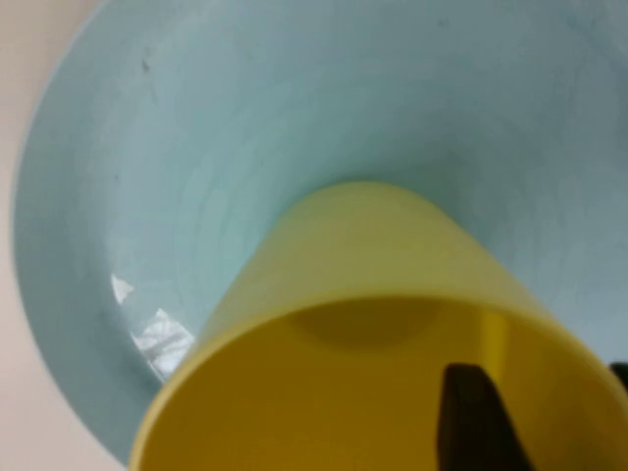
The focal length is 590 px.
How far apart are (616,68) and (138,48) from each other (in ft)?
0.412

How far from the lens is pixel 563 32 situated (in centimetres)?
15.0

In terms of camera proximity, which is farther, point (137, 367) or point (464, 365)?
point (137, 367)

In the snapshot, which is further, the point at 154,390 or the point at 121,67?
the point at 154,390

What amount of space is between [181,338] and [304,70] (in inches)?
3.75

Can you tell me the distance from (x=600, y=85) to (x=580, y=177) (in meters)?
0.025

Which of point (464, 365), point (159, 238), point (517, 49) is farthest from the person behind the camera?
point (159, 238)

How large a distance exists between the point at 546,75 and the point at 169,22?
9.8 cm

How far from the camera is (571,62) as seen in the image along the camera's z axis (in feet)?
0.503

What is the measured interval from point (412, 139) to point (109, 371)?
12.3 centimetres

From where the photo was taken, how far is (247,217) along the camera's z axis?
17.8 cm

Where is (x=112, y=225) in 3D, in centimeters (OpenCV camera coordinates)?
(-5.9, -0.5, 18.2)

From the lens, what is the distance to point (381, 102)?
0.159m

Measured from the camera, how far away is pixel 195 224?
181mm

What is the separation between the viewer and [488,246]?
0.175m

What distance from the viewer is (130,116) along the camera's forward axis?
16.6cm

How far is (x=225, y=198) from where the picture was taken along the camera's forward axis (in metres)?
0.176

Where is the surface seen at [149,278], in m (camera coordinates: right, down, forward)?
(-0.049, 0.011, 0.187)

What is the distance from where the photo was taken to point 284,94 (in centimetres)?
16.0

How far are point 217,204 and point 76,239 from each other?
0.046m

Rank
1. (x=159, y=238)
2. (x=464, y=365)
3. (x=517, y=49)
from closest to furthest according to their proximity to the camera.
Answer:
(x=464, y=365), (x=517, y=49), (x=159, y=238)

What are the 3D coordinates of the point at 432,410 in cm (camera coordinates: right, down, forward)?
(3.3, 4.4, 15.4)
